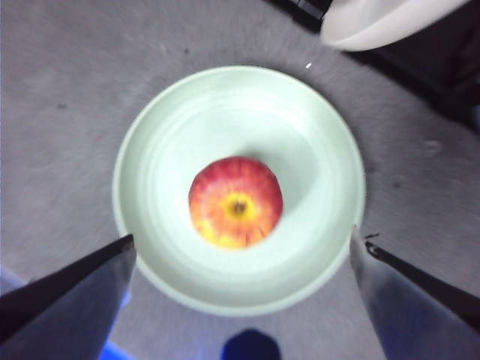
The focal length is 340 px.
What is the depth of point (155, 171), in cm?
29.3
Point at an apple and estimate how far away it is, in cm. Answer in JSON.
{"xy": [236, 201], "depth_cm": 22.9}
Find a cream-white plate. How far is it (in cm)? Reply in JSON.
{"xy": [382, 18], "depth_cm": 16.9}
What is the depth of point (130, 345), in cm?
29.5
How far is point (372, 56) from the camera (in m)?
0.282
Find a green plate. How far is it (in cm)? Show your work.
Location: (173, 127)
Edges: (112, 191), (364, 191)
Span in pixels = 364 - 112 = 252 px
Actual span: about 20.3 cm
Distance from the camera = focal length * actual span / span in pixels = 340 * 20.3 / 252 = 27.4 cm
